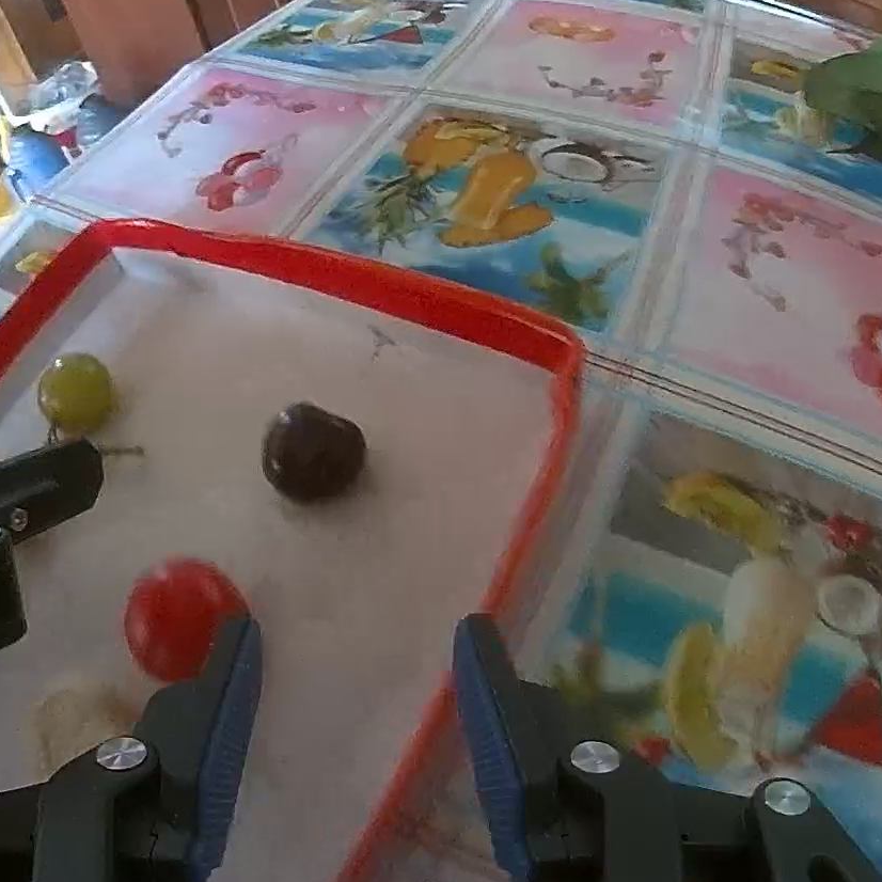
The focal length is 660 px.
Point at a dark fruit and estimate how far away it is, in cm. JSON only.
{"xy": [315, 454], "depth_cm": 17.2}
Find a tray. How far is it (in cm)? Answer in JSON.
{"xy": [215, 333], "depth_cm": 23.0}
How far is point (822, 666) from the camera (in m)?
0.135
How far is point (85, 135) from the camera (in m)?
1.327
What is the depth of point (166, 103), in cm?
32.9
